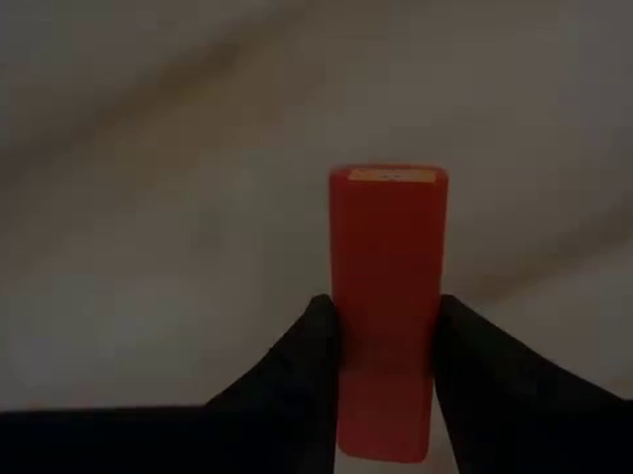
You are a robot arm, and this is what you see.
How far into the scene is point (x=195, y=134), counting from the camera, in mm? That's 173 mm.
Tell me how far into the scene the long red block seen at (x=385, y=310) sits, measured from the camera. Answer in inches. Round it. Estimated at 4 in.
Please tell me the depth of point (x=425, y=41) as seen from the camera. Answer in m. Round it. The depth is 0.16 m.
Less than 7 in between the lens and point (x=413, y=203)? Yes.
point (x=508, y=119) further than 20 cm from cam No.
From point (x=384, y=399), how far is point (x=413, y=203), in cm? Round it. Around 5 cm, point to point.
